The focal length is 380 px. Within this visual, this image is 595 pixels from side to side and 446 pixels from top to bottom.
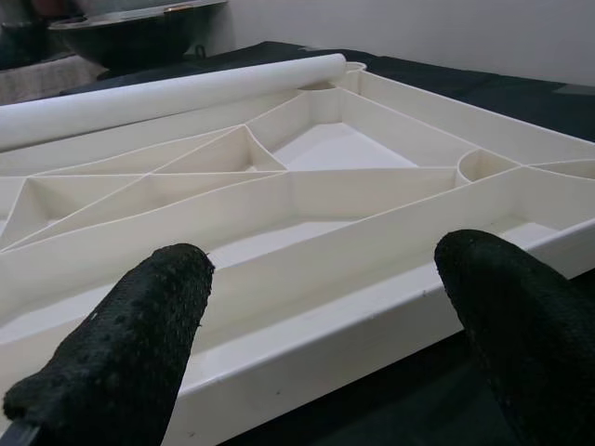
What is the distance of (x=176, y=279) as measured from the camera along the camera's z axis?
0.080 metres

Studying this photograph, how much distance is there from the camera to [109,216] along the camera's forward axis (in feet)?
0.752

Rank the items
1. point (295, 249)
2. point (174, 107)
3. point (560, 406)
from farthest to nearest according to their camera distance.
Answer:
point (174, 107)
point (295, 249)
point (560, 406)

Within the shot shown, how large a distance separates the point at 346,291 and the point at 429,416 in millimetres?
62

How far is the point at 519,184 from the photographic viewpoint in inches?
7.89

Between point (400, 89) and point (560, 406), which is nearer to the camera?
point (560, 406)

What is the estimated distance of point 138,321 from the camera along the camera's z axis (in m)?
0.064

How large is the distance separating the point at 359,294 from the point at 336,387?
4.8 cm

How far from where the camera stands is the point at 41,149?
0.299 metres

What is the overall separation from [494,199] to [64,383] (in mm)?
203

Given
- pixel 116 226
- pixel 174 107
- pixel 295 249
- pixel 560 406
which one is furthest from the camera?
pixel 174 107

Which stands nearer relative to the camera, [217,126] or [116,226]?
[116,226]

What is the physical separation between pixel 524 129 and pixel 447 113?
67 millimetres

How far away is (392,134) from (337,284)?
0.178 m

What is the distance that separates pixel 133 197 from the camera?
0.236 m

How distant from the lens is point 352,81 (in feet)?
1.292

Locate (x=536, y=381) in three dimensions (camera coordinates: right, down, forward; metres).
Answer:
(0.040, 0.027, 0.063)

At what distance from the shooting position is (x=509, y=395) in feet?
0.229

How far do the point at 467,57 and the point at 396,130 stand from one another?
0.327 m

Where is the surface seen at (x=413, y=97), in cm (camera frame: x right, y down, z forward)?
(10.0, -11.2, 33.1)

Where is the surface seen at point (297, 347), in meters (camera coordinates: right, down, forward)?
(-0.001, 0.039, 0.116)

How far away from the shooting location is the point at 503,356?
7.1 centimetres

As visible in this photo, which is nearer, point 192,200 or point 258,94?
point 192,200
